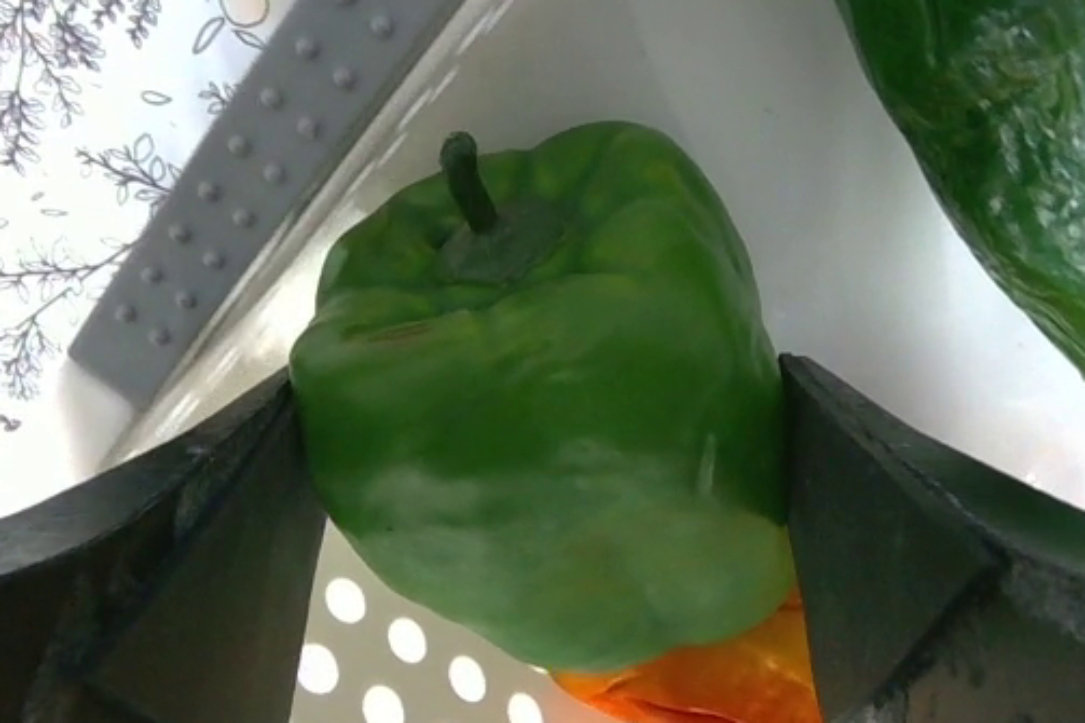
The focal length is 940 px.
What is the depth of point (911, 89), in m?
0.12
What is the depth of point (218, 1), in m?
0.17
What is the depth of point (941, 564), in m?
0.08
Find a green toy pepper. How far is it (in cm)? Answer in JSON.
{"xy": [536, 374], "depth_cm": 11.4}
